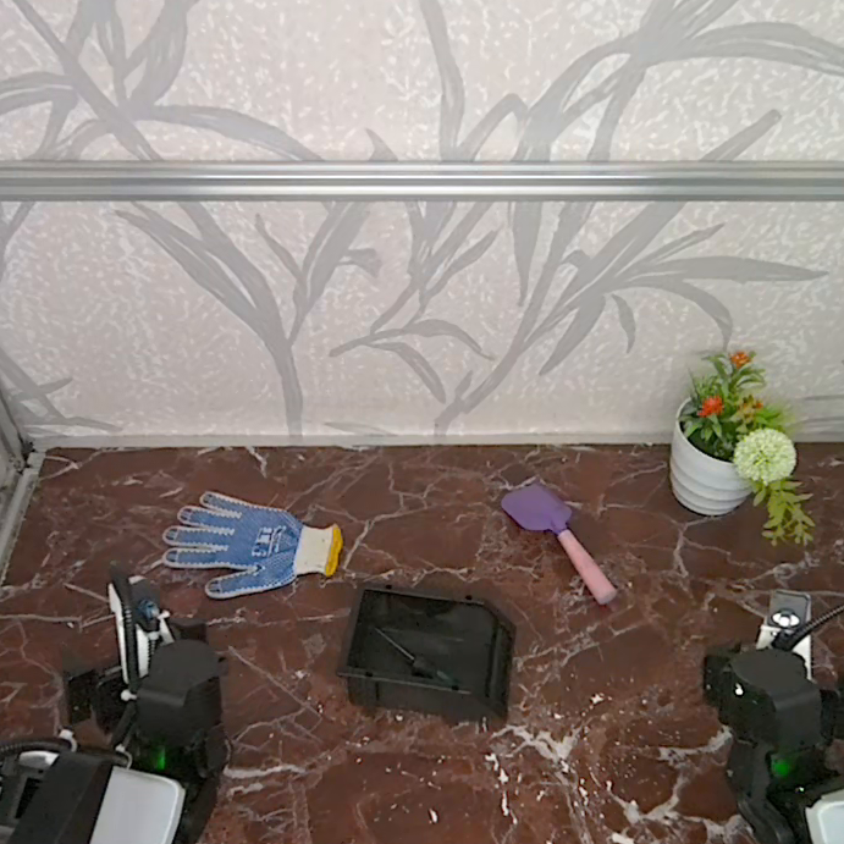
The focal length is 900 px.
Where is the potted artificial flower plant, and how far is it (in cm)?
(737, 446), 103.6 cm
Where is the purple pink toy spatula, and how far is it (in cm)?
(530, 503), 116.9 cm
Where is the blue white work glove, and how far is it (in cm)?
(258, 549), 111.7 cm
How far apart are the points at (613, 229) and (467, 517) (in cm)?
38.8
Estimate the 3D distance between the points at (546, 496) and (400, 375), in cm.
25.1
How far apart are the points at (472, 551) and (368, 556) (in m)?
0.130
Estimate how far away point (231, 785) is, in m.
0.925
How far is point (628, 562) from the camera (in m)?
1.112
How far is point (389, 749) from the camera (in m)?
0.955
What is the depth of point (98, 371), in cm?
118.7
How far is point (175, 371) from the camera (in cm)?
119.0
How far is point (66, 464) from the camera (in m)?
1.214
